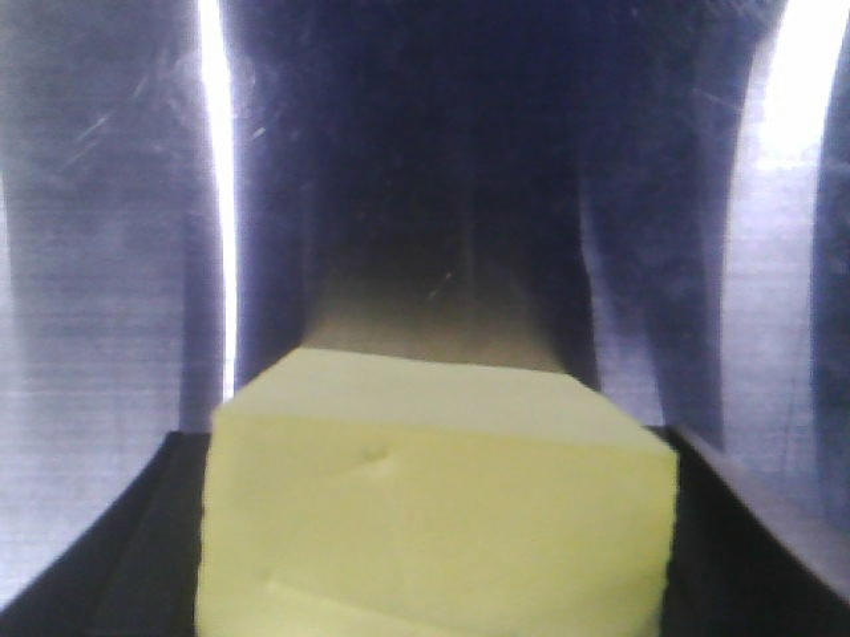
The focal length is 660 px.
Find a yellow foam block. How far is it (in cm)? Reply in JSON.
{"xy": [391, 496], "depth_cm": 7.5}
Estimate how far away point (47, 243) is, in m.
0.14
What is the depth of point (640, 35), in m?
0.14
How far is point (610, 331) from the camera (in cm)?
14.1
